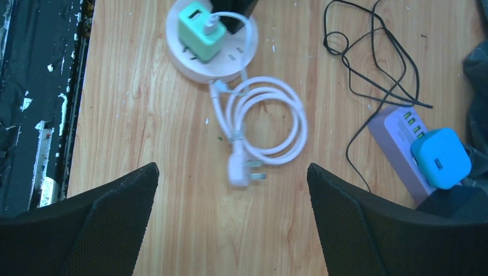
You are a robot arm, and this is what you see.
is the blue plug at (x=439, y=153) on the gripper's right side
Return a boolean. True
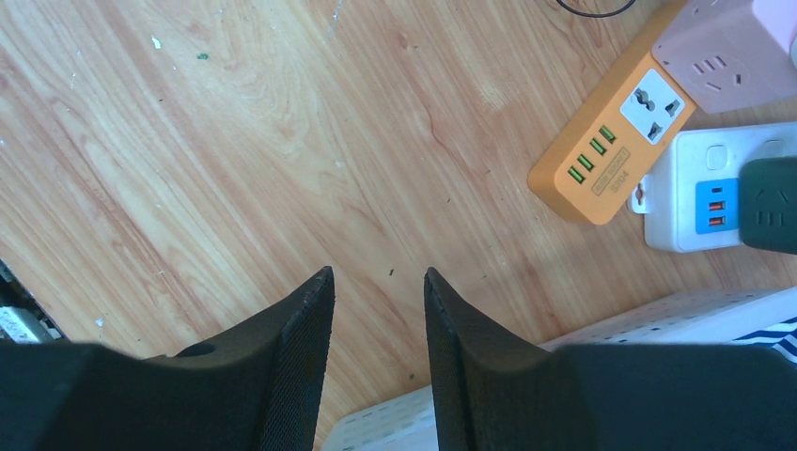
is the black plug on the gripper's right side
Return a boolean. True
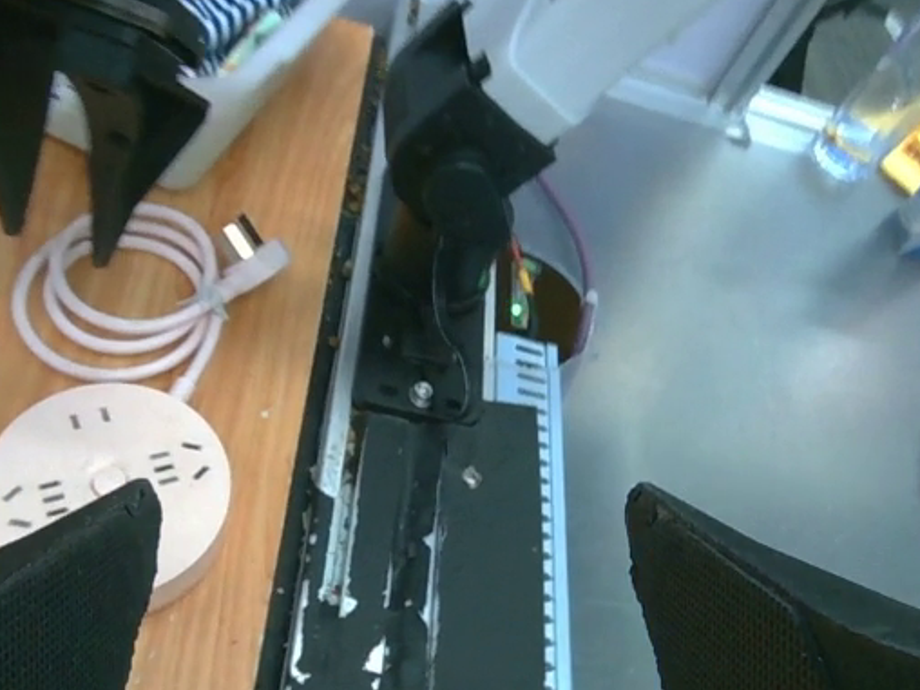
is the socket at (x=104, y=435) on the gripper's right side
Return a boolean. False
